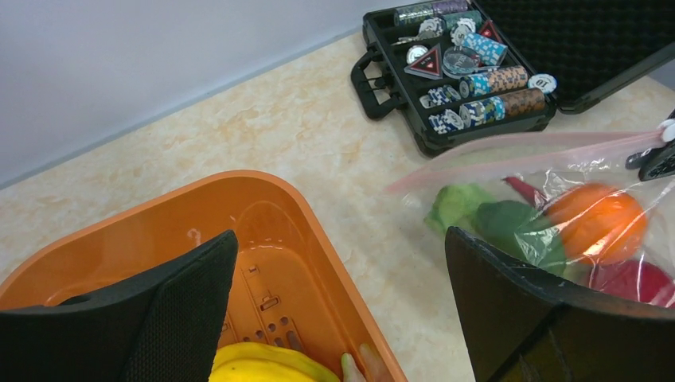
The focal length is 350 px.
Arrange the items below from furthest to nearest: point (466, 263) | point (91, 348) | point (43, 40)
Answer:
point (43, 40) > point (466, 263) > point (91, 348)

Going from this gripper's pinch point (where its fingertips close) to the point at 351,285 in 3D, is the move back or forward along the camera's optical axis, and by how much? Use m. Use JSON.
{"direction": "forward", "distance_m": 0.122}

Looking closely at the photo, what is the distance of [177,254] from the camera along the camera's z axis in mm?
389

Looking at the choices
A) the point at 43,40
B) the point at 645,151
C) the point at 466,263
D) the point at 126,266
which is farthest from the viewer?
the point at 43,40

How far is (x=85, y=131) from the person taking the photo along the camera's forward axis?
571mm

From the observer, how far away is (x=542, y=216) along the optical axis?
30.7 cm

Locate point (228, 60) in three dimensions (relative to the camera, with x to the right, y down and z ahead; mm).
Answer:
(-211, -238, 627)

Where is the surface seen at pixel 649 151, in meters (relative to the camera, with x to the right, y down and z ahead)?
(0.240, -0.031, 0.266)

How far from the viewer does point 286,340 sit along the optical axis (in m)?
0.393

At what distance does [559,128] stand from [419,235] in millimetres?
315

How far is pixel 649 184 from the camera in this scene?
285 mm

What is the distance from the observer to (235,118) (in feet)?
1.954

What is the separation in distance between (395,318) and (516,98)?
36.3 centimetres

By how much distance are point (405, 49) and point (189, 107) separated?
1.309 feet

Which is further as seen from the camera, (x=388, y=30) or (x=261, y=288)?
(x=388, y=30)

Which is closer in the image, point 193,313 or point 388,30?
point 193,313

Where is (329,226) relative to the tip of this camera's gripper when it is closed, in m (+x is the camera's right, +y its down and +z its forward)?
(-0.020, 0.030, 0.334)

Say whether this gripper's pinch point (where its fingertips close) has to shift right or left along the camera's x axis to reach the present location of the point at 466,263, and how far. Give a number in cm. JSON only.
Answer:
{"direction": "right", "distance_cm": 4.4}

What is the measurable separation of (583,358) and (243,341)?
0.393 meters

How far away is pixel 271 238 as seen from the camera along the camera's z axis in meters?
0.435

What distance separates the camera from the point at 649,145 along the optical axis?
0.263 meters

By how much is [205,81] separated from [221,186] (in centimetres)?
38.4

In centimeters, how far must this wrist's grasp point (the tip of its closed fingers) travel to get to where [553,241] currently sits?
23.8

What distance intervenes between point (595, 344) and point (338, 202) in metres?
0.445

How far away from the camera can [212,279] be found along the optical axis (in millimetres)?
117

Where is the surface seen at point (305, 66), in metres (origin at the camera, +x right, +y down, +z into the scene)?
(-0.073, -0.239, 0.659)

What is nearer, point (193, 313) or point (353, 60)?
point (193, 313)
